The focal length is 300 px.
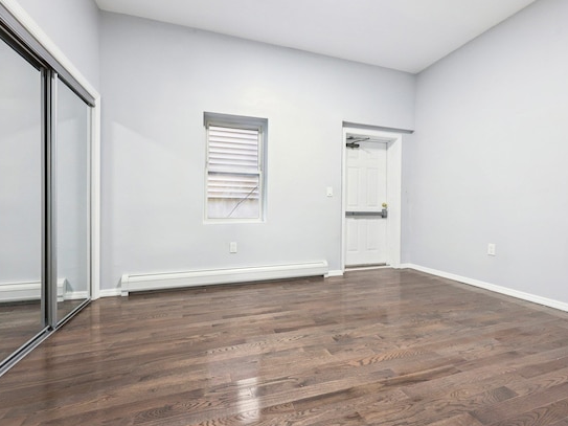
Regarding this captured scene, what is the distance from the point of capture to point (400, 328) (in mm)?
2243

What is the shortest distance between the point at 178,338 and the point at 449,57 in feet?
14.8

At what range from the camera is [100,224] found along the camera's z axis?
124 inches

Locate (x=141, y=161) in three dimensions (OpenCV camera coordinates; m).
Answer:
(-1.53, -0.55, 3.27)

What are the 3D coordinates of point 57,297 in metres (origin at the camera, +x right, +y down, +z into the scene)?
(-1.69, 0.63, 2.29)

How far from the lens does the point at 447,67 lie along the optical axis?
387 cm

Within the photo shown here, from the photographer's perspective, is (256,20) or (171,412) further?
(256,20)

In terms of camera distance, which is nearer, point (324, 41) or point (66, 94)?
point (66, 94)

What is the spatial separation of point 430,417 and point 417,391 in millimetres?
179

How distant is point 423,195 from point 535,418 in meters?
3.36

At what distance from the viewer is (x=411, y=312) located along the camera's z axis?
2581 millimetres

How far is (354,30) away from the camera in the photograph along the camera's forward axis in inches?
133

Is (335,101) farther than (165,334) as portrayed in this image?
Yes

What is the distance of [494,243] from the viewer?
3.24 meters

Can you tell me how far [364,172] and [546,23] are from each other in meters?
2.48

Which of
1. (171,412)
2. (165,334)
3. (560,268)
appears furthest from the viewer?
(560,268)

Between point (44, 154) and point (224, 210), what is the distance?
72.9 inches

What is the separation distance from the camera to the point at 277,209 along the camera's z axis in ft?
12.2

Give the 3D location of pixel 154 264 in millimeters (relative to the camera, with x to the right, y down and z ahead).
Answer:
(-1415, 562, 3311)

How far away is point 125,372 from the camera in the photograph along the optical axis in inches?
66.8

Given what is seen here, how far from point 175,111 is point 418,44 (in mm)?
3072

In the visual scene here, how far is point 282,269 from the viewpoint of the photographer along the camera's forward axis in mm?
3670

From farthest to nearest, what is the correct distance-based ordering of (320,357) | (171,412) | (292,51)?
(292,51) → (320,357) → (171,412)
